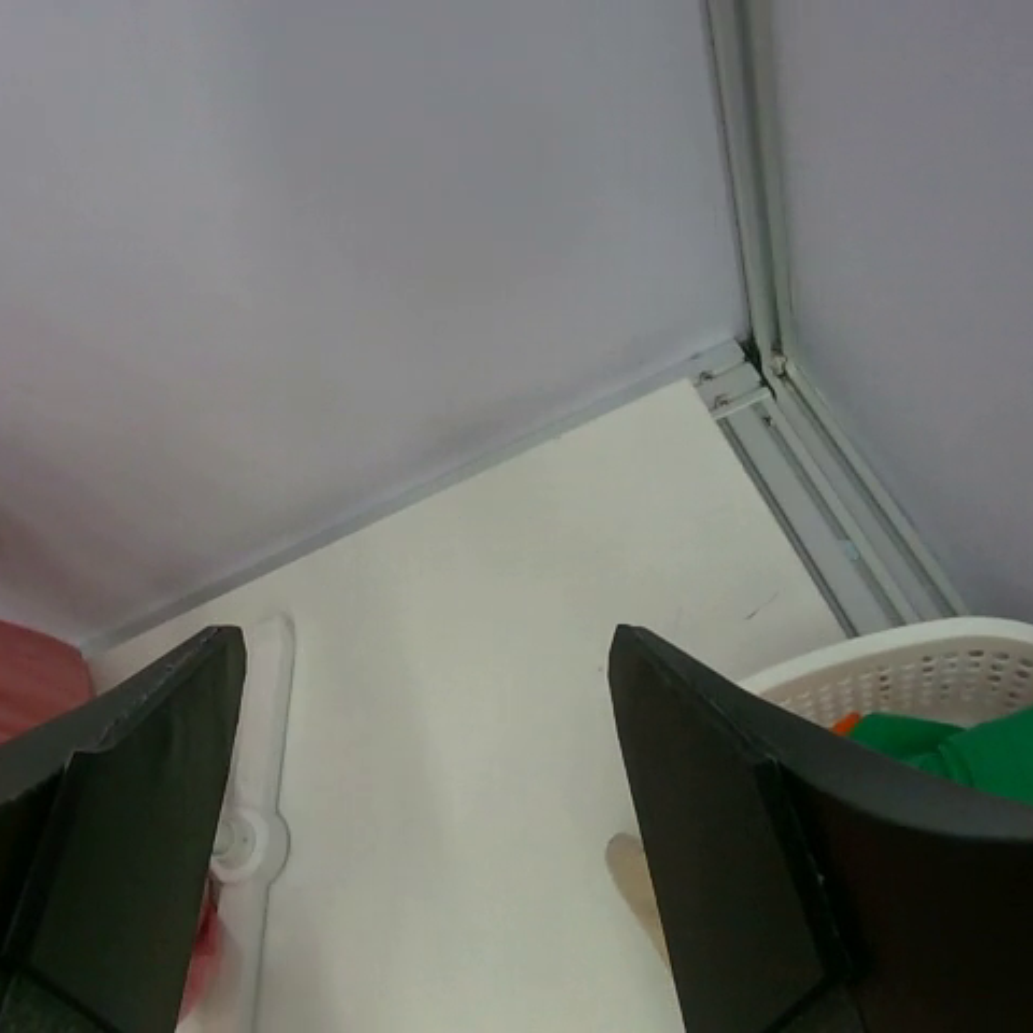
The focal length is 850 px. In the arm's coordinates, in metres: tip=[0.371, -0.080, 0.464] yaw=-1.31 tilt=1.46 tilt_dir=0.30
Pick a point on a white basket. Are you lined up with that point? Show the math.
White basket: pixel (963, 668)
Where the gripper would land if lowered vertically: (724, 938)
Offset right in the image ≈ 0.160 m
Offset up in the image ≈ 0.121 m
Image right, in the arm's axes = (cos(yaw), sin(yaw)) = (cos(-1.31), sin(-1.31)) = (0.258, -0.966)
Image up, in the arm's axes = (-sin(yaw), cos(yaw)) = (0.966, 0.258)
Move = offset right · image right + offset up · image up = 0.160 · (0.258, -0.966) + 0.121 · (0.966, 0.258) = (0.158, -0.123) m
New position = tip + move = (0.371, -0.080) + (0.158, -0.123) = (0.529, -0.203) m
Distance to move = √(0.158² + (-0.123)²) = 0.200 m
Lined up (within 0.02 m)? 0.200 ≥ 0.02, so no
